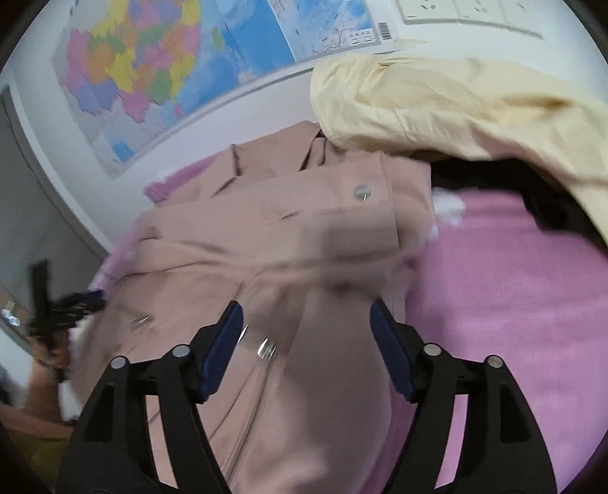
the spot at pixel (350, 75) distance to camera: 0.201m
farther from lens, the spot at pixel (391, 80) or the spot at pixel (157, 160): the spot at pixel (157, 160)
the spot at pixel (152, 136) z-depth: 0.410m
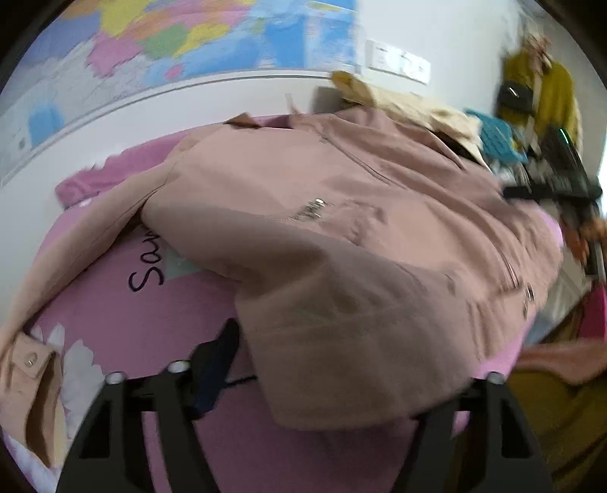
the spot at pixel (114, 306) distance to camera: 0.121m
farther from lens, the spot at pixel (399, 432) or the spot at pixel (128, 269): the spot at pixel (128, 269)
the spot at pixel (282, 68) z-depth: 0.342m
